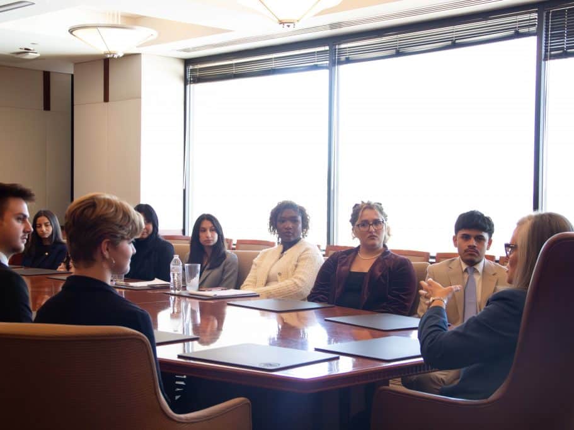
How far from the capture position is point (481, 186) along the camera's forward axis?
21.2 feet

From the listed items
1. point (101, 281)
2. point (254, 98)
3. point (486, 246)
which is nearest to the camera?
point (101, 281)

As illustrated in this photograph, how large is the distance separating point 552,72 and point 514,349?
4162 mm

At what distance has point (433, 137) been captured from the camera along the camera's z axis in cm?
678

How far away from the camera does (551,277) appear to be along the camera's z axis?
2078 mm

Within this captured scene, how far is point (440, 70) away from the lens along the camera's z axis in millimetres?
6718

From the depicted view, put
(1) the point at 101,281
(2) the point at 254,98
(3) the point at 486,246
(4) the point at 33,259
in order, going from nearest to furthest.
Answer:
1. (1) the point at 101,281
2. (3) the point at 486,246
3. (4) the point at 33,259
4. (2) the point at 254,98

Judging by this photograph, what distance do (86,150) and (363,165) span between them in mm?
3797

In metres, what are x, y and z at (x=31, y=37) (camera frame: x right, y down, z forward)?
(-2.64, -1.84, 7.81)

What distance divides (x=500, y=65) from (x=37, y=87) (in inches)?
248

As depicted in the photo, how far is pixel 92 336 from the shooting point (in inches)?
69.5

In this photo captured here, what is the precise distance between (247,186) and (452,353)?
623cm

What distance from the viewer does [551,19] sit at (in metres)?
5.88

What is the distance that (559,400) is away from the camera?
2150 millimetres

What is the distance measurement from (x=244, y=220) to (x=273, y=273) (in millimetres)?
3675

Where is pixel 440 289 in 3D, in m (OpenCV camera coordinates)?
(0.54, 0.26, 2.64)

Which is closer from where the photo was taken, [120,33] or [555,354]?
[555,354]

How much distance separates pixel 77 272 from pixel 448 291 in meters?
1.26

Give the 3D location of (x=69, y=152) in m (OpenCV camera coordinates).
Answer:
(-2.97, -0.85, 10.32)

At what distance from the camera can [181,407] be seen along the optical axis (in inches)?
108

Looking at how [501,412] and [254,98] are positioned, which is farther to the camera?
[254,98]

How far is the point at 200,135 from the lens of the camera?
349 inches

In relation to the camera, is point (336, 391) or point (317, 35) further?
point (317, 35)
